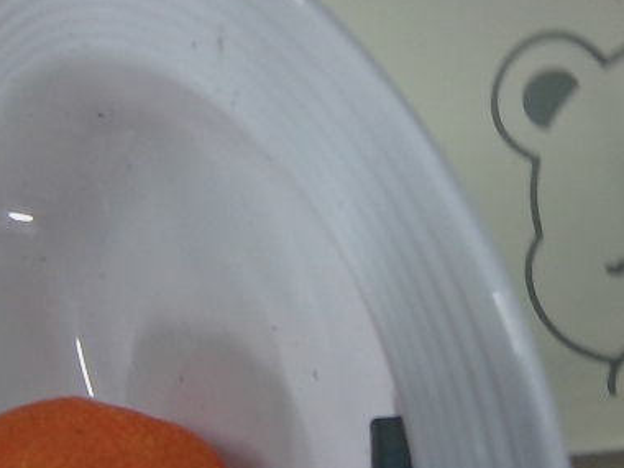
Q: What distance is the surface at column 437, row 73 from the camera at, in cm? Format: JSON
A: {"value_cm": 22.4}
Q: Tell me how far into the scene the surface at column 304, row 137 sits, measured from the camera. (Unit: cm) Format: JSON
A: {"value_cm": 11.2}
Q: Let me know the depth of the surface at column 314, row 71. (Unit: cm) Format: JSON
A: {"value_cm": 11.0}
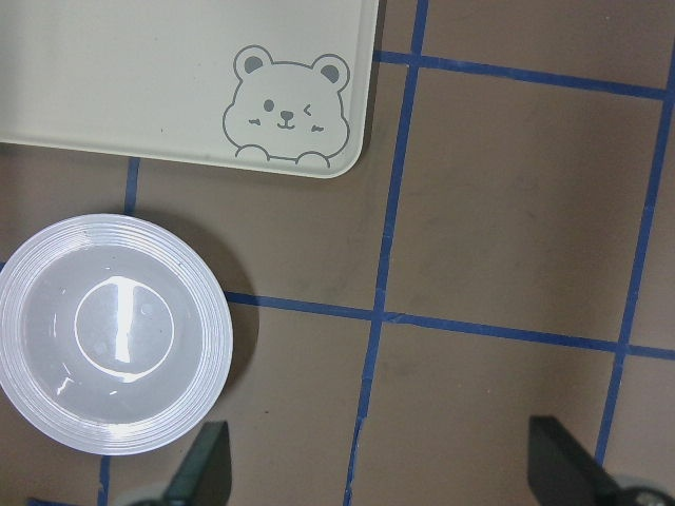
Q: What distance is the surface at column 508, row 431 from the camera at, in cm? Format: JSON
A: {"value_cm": 48.2}
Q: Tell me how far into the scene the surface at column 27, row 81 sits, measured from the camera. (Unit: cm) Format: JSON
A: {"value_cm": 44.1}
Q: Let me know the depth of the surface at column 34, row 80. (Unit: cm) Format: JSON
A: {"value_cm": 44.1}
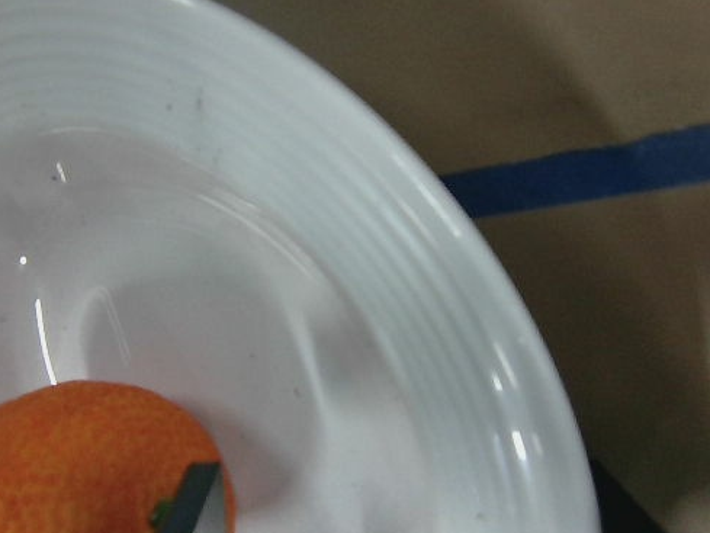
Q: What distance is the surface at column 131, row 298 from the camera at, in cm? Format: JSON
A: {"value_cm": 17.7}
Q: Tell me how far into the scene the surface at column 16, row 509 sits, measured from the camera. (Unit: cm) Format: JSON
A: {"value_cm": 13.1}
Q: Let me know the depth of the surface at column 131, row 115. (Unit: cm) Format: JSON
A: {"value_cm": 13.4}
